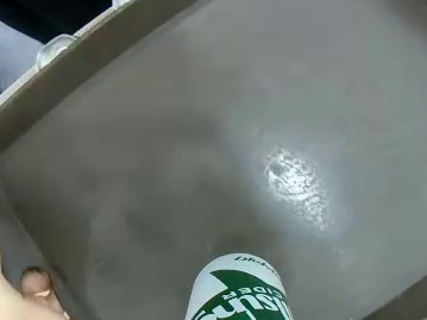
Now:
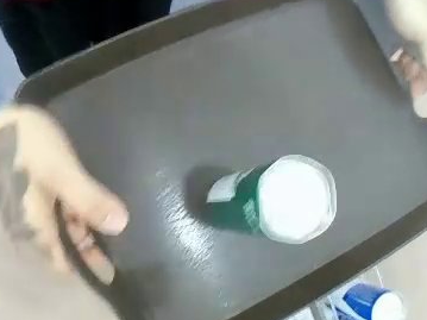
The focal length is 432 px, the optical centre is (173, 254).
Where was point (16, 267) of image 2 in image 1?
hidden
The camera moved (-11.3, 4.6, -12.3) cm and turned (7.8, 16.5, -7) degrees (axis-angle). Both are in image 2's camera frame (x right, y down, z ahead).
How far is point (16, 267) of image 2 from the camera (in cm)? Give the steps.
Match in image 1: hidden, so can't triangulate
Depth: about 54.1 cm
